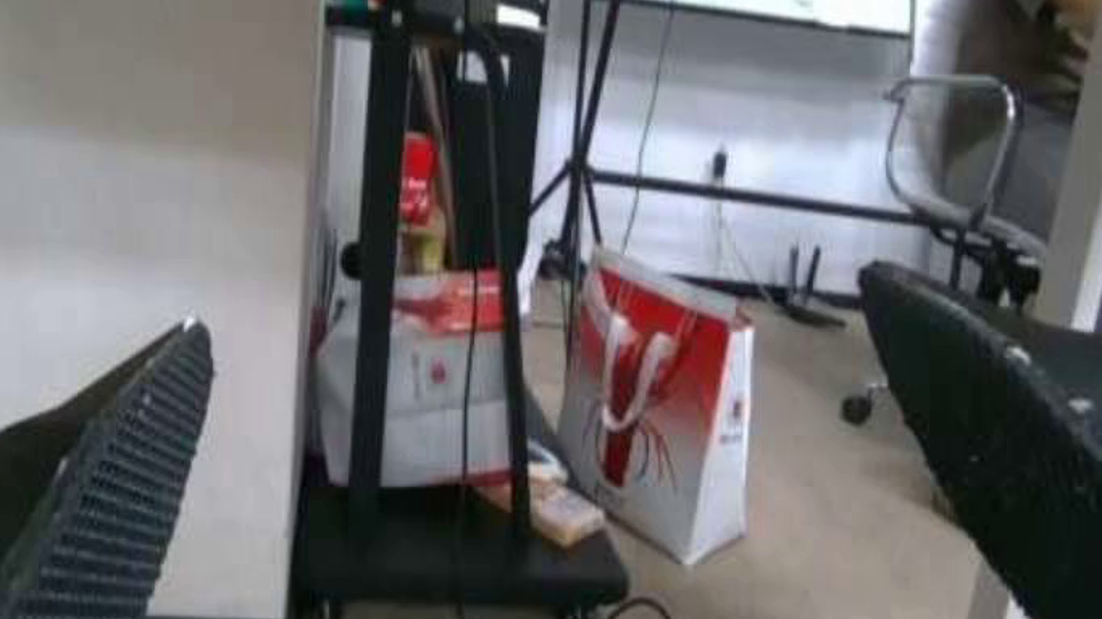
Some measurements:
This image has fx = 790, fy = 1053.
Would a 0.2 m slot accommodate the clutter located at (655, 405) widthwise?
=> No
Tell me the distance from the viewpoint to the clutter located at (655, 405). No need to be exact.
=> 1.2 m
